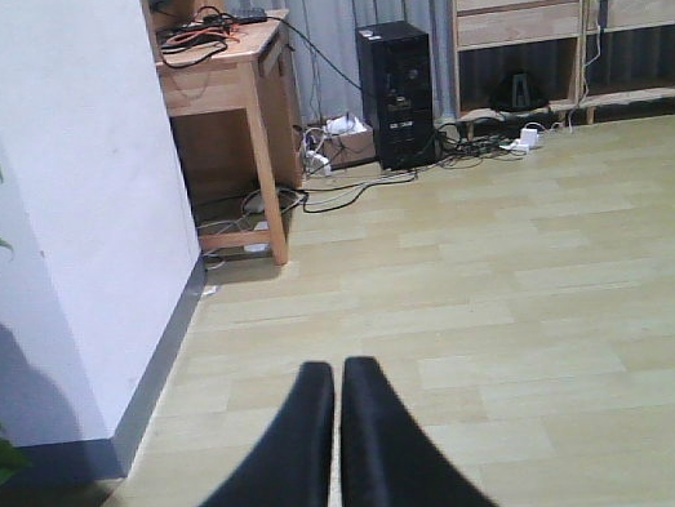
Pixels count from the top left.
The estimated depth of point (x=81, y=434) from the camera is 1.33 m.
The estimated depth of point (x=440, y=204) from the camera is 2.52 m.
The estimated depth of point (x=194, y=373) from the camera is 1.71 m.
The estimated depth of point (x=305, y=214) from the camera is 2.61 m.
